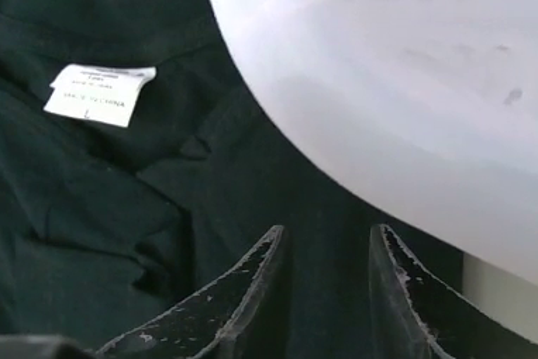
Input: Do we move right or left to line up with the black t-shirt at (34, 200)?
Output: left
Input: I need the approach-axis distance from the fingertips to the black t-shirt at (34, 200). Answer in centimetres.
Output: 5.5 centimetres
